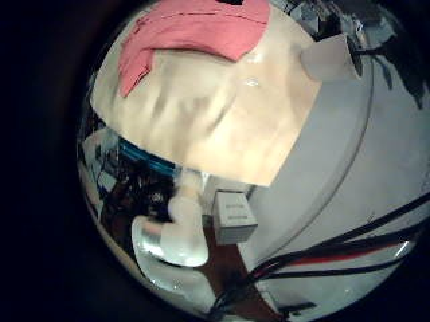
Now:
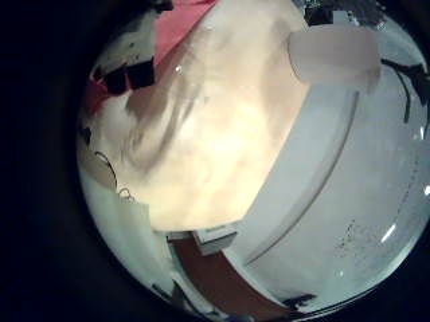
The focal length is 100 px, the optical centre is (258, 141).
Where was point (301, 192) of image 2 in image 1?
[324, 184]
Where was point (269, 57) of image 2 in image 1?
[289, 68]
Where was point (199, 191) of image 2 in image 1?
[247, 140]
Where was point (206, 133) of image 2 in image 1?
[258, 104]
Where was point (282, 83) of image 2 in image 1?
[299, 82]
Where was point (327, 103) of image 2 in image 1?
[346, 103]
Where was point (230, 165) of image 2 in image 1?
[268, 127]
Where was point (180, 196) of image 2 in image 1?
[235, 140]
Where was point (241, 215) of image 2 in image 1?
[268, 182]
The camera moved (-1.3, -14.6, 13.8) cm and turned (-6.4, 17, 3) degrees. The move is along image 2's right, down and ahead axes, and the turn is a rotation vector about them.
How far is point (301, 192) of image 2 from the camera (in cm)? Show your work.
Same point in image 1: (324, 184)
Lens distortion: too large to triangulate
Depth by eye ≈ 64.0 cm
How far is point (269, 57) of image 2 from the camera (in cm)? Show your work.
Same point in image 1: (289, 68)
Lens distortion: too large to triangulate
Depth by eye ≈ 17.3 cm
